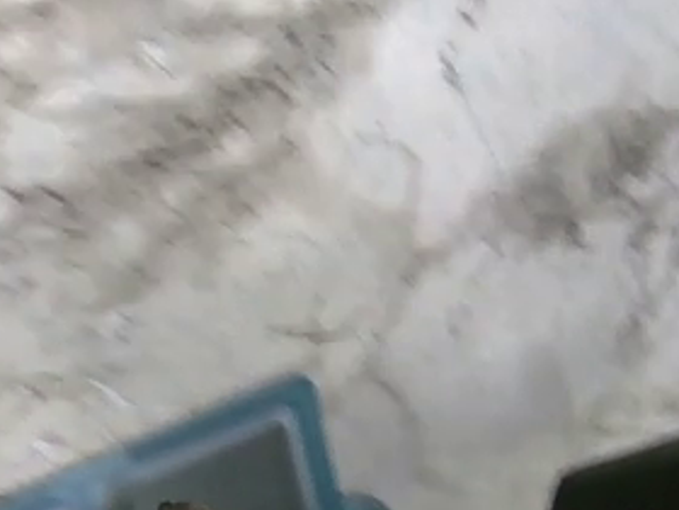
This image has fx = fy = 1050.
The distance between the lens and point [44, 486] is 24.5 centimetres.
Comparing how far point [449, 239] and point [27, 71] are from the camera, the farther is point [449, 239].
The picture puts point [646, 125] at a depth of 38.9 centimetres.
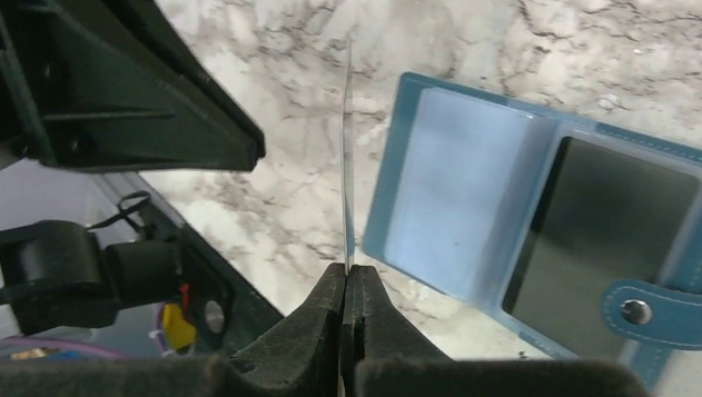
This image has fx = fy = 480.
The distance between the lens and point [592, 191] is 18.9 centimetres.
Comparing how far point [66, 259] and point [580, 323] are from the camera, the farther is point [66, 259].
The picture puts point [299, 310] at a depth of 10.2 centimetres.
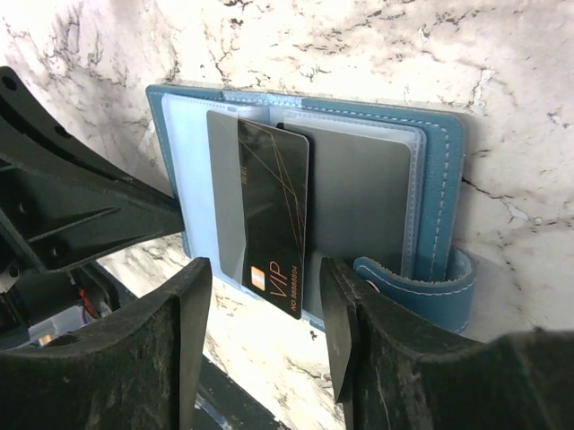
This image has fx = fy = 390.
The distance between the lens and point [326, 369] is 19.4 centimetres.
Comparing how far point [178, 149] and point [230, 404] are from the camera, the farther is point [230, 404].
The picture puts point [363, 67] at a depth of 12.2 centimetres.
